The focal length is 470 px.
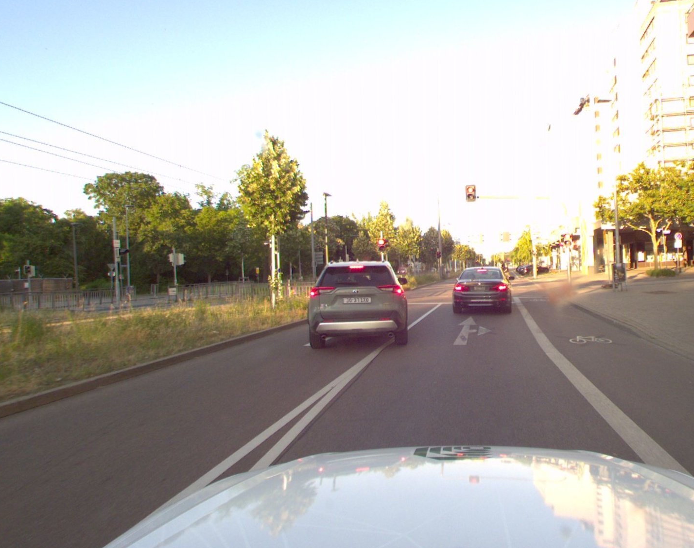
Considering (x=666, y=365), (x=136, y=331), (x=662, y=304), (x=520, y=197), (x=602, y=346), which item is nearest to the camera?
(x=666, y=365)

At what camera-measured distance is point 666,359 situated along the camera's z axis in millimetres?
6258

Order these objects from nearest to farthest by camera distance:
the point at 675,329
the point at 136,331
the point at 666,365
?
the point at 666,365 < the point at 675,329 < the point at 136,331

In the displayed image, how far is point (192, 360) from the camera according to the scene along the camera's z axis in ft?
28.4

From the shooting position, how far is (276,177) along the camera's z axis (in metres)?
16.4

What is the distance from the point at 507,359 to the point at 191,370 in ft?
15.9

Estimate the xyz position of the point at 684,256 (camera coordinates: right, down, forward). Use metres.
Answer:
(39.13, -1.99, 48.00)

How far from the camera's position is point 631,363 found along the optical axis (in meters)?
6.24

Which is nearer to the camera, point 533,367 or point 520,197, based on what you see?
point 533,367

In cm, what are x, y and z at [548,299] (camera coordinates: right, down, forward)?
(824, 106, 1791)

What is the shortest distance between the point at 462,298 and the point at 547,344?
231 inches

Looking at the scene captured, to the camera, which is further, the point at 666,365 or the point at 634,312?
the point at 634,312

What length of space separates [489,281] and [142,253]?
62937 mm

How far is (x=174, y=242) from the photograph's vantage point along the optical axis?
235ft

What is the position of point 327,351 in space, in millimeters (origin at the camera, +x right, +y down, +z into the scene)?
(-264, 1377, 8853)

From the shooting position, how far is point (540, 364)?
664 cm

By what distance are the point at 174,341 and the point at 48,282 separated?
46.7 meters

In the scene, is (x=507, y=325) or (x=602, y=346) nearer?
(x=602, y=346)

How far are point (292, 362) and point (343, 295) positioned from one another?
1.39m

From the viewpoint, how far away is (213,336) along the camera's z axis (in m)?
10.4

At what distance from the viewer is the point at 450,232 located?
70621 millimetres

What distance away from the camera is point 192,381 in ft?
22.9

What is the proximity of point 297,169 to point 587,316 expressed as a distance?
1049cm
